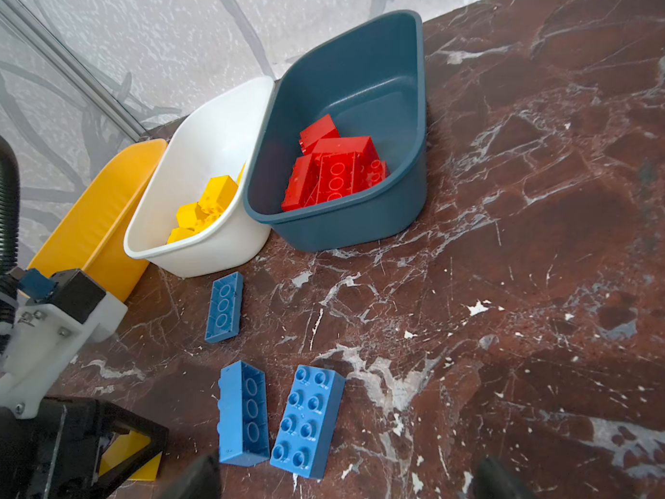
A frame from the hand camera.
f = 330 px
The span of the studs-up blue brick at pixel (307, 423) from edge to edge is 4 centimeters.
The depth at the studs-up blue brick at pixel (307, 423) is 21 centimeters.
Relative to the camera, the yellow container at pixel (73, 251) sits at a depth of 48 centimeters.
Measured point to point, the studs-up blue brick at pixel (307, 423) and the yellow container at pixel (73, 251) are 48 centimeters apart.
